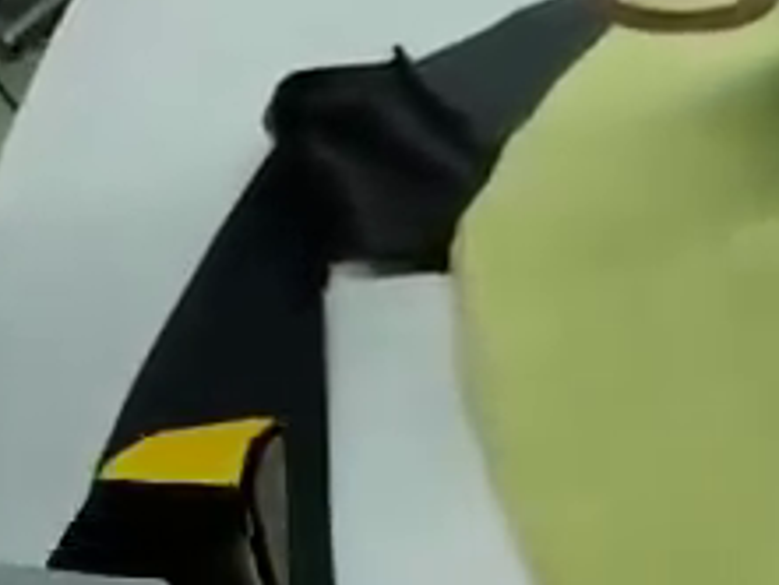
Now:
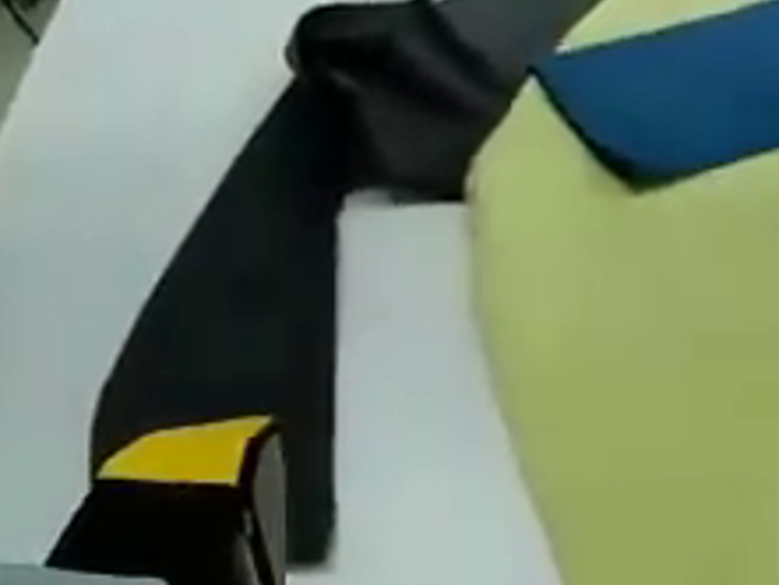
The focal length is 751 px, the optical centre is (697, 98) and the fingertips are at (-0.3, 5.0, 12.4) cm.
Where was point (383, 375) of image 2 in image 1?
[375, 450]
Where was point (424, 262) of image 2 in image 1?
[411, 334]
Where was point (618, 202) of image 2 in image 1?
[604, 262]
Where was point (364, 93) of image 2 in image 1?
[344, 162]
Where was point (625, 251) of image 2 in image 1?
[613, 313]
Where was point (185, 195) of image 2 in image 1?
[171, 265]
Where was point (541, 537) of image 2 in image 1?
out of view
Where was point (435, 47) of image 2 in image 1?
[414, 111]
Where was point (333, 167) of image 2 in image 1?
[316, 238]
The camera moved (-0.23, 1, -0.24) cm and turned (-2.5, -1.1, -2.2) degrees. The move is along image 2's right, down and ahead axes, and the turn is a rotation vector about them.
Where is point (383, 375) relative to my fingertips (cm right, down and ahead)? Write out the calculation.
In image 1: (375, 450)
Lens distortion: too large to triangulate
Depth ≈ 22.3 cm
Right of the camera ≈ -10.5 cm
Down from the camera ≈ 9.3 cm
Offset = (right, down, depth) − fingertips = (-10.5, 9.3, 22.3) − (-0.3, 5.0, 12.4) = (-10.2, 4.3, 9.9) cm
Is that point where the fingertips would close? no
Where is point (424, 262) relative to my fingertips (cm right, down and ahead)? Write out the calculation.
In image 1: (411, 334)
Lens distortion: too large to triangulate
Depth ≈ 26.2 cm
Right of the camera ≈ -10.2 cm
Down from the camera ≈ 6.1 cm
Offset = (right, down, depth) − fingertips = (-10.2, 6.1, 26.2) − (-0.3, 5.0, 12.4) = (-9.9, 1.1, 13.8) cm
Is that point where the fingertips would close? no
